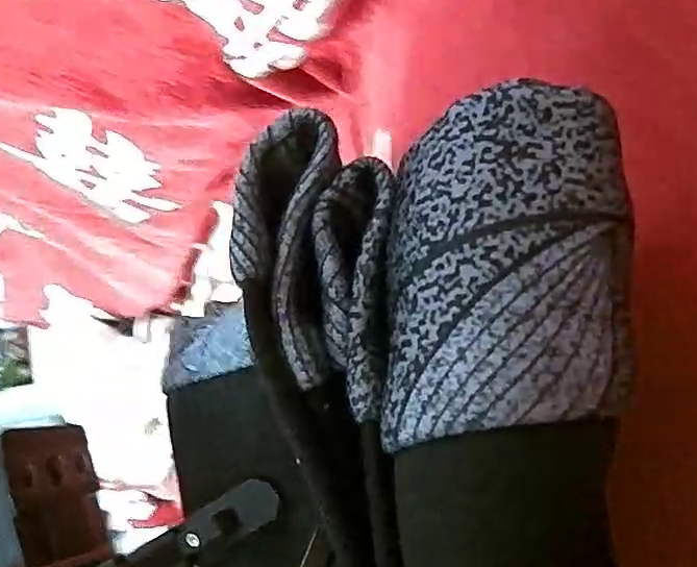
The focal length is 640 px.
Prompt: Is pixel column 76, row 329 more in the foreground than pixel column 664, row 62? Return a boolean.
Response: false

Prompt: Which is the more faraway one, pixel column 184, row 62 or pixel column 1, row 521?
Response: pixel column 184, row 62

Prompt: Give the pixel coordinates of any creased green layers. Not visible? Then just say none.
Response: none

